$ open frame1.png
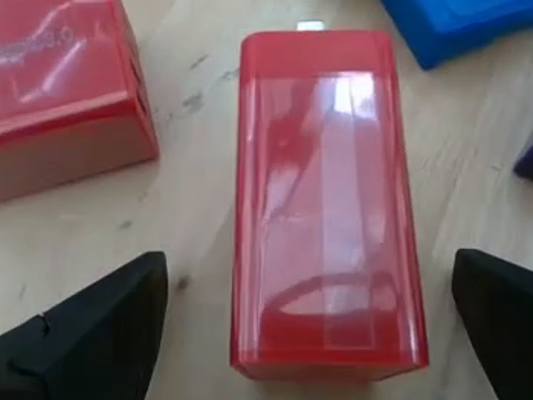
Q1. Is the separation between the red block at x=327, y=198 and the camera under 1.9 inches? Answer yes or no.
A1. No.

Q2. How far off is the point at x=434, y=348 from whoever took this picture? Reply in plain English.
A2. 4.3 inches from the camera.

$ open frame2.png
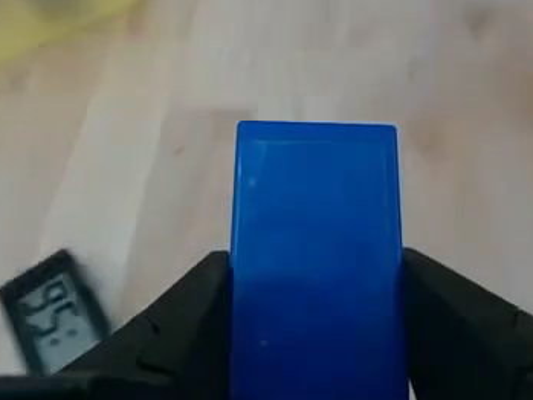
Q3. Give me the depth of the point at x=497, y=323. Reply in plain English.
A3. Estimated at 2.8 inches.

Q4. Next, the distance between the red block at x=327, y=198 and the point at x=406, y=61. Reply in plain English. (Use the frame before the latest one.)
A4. I get 3.1 inches.

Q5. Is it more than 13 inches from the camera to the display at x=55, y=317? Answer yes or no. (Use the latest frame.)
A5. No.

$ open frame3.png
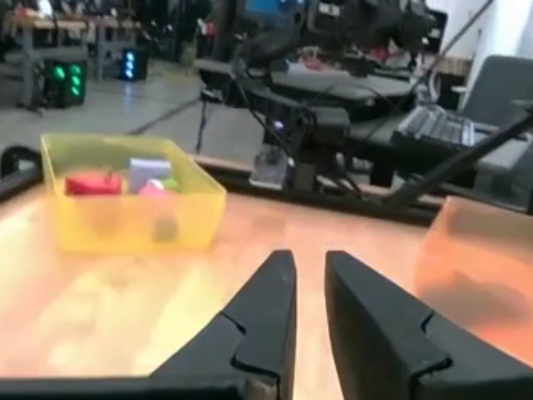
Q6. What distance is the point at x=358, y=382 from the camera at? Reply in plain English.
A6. I'd estimate 3.3 inches.

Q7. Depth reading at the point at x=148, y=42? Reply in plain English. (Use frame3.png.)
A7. Estimated at 207.1 inches.

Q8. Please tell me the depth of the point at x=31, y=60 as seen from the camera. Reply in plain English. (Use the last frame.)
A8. Somewhere near 167.6 inches.

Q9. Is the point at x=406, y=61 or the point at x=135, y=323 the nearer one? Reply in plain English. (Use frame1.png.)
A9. The point at x=135, y=323 is in front.

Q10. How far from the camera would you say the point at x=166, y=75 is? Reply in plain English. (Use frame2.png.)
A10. Close to 10.8 inches.

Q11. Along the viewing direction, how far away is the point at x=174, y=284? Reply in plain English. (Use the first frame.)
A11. It's about 4.6 inches away.

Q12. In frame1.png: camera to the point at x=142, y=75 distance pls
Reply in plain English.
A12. It's about 5.5 inches away.

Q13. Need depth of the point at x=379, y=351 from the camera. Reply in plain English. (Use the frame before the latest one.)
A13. Roughly 3.7 inches from the viewpoint.

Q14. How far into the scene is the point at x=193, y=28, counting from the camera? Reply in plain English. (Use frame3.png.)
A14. Maybe 207.9 inches.

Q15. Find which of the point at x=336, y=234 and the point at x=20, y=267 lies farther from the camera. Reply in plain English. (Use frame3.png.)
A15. The point at x=336, y=234 lies farther out.

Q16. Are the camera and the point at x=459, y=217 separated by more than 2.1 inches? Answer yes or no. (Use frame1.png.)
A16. Yes.

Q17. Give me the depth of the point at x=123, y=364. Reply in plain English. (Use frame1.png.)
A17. The camera is 3.3 inches from the point at x=123, y=364.

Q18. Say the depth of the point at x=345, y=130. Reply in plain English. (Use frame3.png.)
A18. Its depth is about 29.5 inches.

